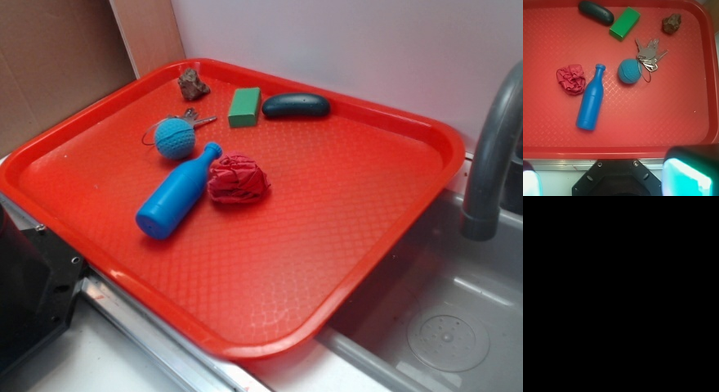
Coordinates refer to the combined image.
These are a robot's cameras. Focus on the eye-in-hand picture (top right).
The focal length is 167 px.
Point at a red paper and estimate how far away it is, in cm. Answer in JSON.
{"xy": [571, 79], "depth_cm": 27.0}
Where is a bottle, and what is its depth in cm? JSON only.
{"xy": [591, 98], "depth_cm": 27.2}
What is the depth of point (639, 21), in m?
0.322
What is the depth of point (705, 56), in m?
0.315
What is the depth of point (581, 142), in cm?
29.8
